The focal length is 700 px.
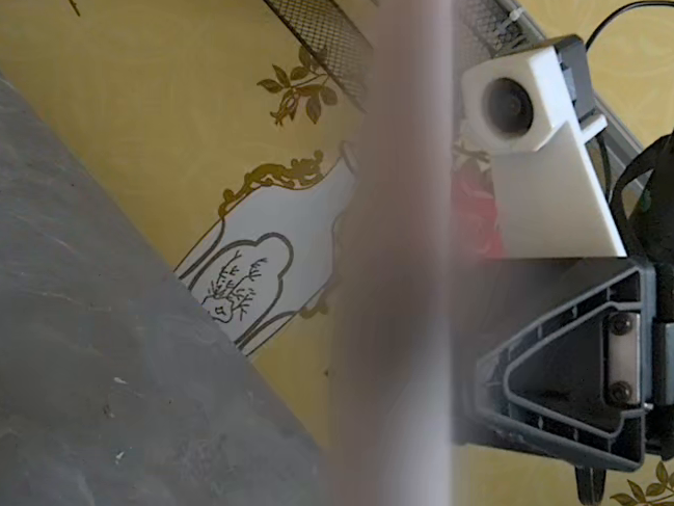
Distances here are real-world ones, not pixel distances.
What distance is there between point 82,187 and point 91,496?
0.334 metres

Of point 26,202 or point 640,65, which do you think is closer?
point 26,202

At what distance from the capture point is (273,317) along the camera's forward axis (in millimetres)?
768

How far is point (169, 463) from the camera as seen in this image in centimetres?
50.1

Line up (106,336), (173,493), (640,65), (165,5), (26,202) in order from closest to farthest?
(173,493)
(106,336)
(26,202)
(640,65)
(165,5)

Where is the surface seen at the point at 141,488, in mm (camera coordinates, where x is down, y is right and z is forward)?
(142, -122, 465)

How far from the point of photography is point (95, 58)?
2.597 ft

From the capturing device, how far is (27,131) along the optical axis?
68.4 centimetres

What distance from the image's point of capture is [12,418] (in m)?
0.428

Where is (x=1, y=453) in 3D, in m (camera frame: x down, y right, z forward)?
(0.103, -0.180, 0.405)

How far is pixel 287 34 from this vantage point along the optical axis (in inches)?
29.38

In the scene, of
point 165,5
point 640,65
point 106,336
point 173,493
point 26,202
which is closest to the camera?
point 173,493

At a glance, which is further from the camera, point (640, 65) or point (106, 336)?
point (640, 65)

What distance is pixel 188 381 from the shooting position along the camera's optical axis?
1.943ft

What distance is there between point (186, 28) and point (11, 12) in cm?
19.8

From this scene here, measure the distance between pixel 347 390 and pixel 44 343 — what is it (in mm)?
468

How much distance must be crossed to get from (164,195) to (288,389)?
9.40 inches

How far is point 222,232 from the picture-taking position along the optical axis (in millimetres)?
775

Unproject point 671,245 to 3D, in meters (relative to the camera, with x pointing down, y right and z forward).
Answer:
(-0.003, 0.141, 0.278)

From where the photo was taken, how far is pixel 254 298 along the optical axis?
77.1 centimetres

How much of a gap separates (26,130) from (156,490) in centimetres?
37.3

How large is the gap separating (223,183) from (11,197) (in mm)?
230

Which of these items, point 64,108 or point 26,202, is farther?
point 64,108
